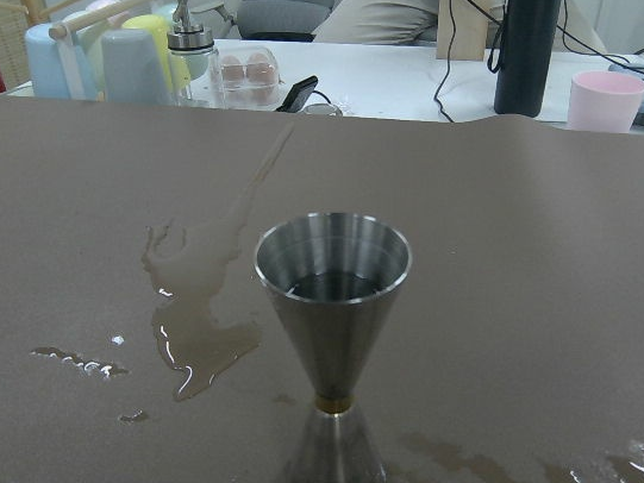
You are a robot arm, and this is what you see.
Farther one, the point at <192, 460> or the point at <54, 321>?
the point at <54, 321>
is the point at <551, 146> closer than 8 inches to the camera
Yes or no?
no
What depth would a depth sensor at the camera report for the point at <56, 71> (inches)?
about 26.3 inches
